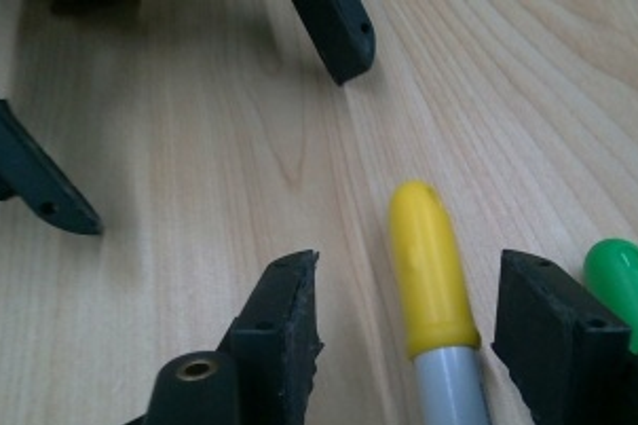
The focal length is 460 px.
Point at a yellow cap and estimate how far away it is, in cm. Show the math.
Position in the image: (423, 242)
Opposite edges: (395, 273), (459, 262)
Apparent span = √((459 - 395)² + (273 - 262)²) = 65 px
Real span ≈ 1.6 cm
Depth = focal length · real span / apparent span = 460 · 1.6 / 65 = 11.3 cm
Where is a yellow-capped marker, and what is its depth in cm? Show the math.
Position in the image: (442, 335)
Opposite edges: (408, 354), (479, 340)
Apparent span = √((479 - 408)² + (354 - 340)²) = 72 px
Real span ≈ 1.6 cm
Depth = focal length · real span / apparent span = 460 · 1.6 / 72 = 10.2 cm
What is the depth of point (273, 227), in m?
0.13
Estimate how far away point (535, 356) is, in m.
0.08
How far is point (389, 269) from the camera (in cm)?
12.5
